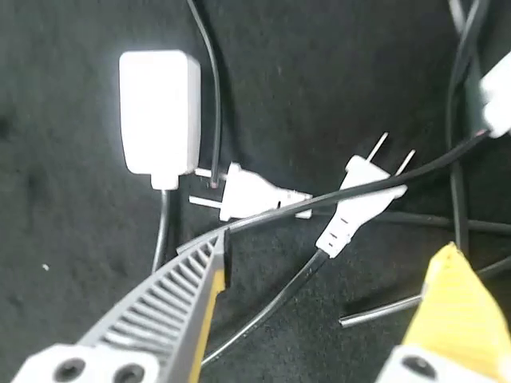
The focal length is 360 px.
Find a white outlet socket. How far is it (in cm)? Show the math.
Pixel: (160, 112)
Edges: (160, 50), (160, 189)
Apparent size = 189 - 50 = 139 px
True size ~ 5.7 cm
Depth = focal length * true size / apparent size = 360 * 5.7 / 139 = 14.8 cm
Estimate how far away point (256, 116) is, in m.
0.16
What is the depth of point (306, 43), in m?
0.15
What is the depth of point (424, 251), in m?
0.15
